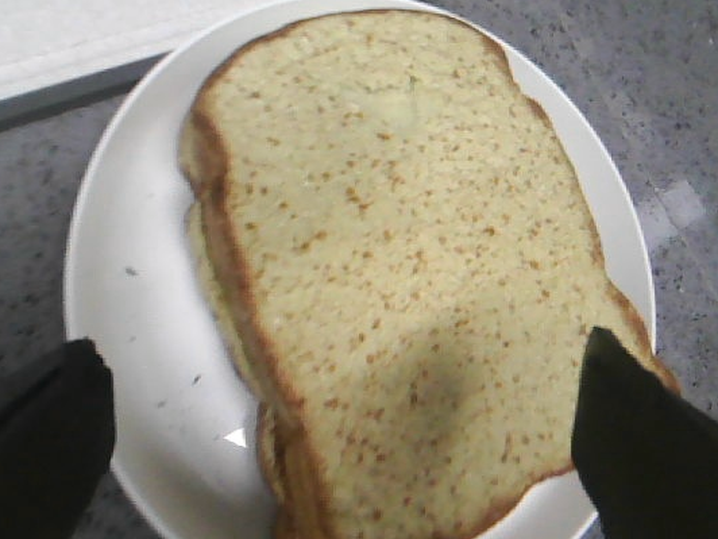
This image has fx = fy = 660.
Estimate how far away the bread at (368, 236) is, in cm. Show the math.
Real size ≈ 13.0 cm
Edge pixels: (273, 33), (500, 517)
Size in pixels = √((500 − 273)² + (517 − 33)²) = 535 px
Distance = focal length × real size / size in pixels = 660 × 13.0 / 535 = 16.0 cm
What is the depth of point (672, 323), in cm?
25.2
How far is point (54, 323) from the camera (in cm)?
17.5
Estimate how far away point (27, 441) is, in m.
0.075
